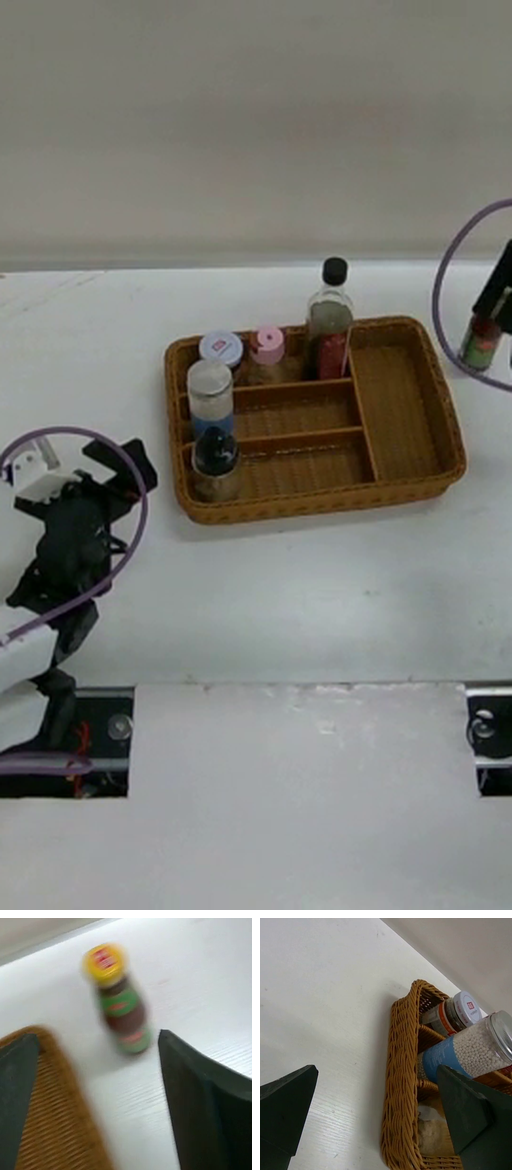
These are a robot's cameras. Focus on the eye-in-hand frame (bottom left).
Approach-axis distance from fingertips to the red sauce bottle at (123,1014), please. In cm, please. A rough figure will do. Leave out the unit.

8

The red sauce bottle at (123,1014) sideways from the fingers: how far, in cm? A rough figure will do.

right by 2

